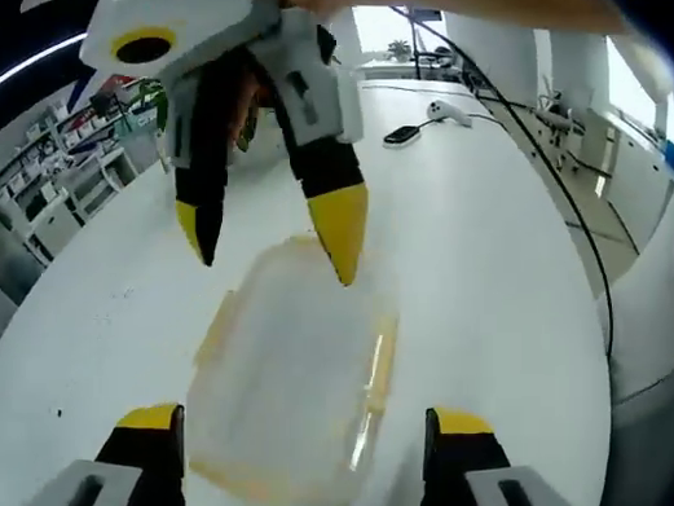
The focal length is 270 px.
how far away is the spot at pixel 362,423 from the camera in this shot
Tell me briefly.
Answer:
I'd say 170 mm.
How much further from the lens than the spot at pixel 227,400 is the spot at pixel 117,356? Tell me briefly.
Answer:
The spot at pixel 117,356 is 40 mm farther back.
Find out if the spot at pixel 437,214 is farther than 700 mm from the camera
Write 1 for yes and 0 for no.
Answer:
0
